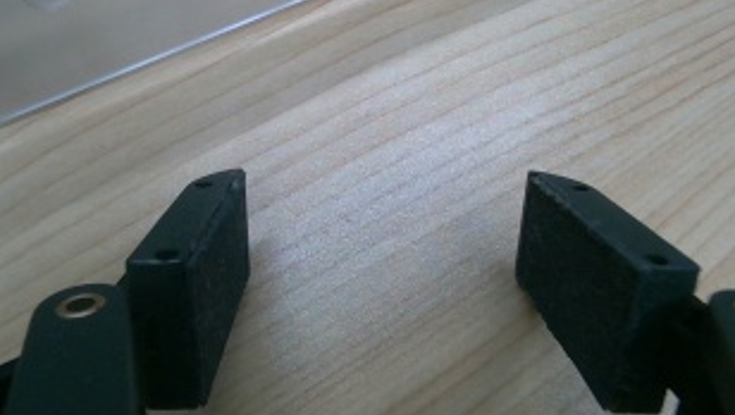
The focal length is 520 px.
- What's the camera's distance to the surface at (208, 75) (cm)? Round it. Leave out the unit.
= 13
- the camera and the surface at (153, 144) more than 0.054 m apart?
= yes
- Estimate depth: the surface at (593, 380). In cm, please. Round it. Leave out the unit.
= 8
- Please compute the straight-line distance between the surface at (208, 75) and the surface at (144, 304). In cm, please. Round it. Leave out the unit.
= 8
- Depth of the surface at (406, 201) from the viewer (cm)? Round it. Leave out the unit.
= 12
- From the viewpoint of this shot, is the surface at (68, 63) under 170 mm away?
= yes
